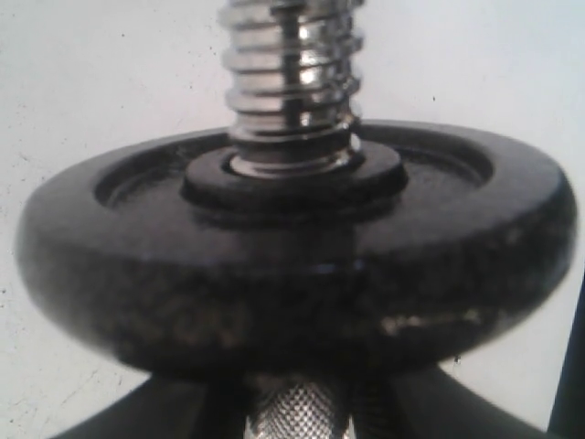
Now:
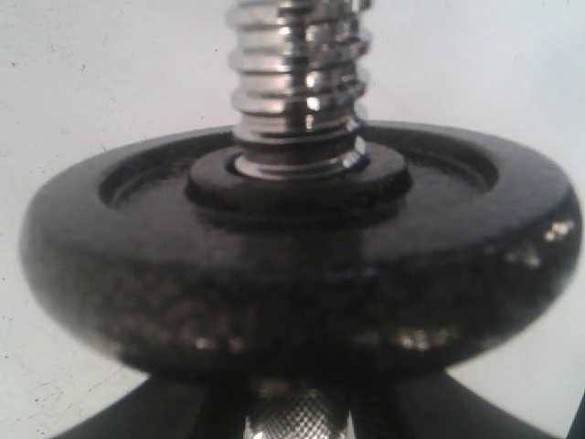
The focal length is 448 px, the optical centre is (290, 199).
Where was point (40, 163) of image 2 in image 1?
out of view
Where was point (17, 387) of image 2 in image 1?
out of view
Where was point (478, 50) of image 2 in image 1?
out of view
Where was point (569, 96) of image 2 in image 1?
[509, 17]
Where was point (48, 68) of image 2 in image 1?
out of view
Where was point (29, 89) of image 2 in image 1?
out of view
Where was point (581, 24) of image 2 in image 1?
out of view
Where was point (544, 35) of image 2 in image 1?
out of view
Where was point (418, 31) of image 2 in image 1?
out of view
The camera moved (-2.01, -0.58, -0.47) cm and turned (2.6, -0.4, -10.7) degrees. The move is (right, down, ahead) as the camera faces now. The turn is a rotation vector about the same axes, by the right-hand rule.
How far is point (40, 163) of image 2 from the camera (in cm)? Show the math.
In image 1: out of view, so can't triangulate
Depth by eye ≈ 15.0 cm
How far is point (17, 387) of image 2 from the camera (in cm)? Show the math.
In image 1: out of view, so can't triangulate
Depth by eye ≈ 15.8 cm
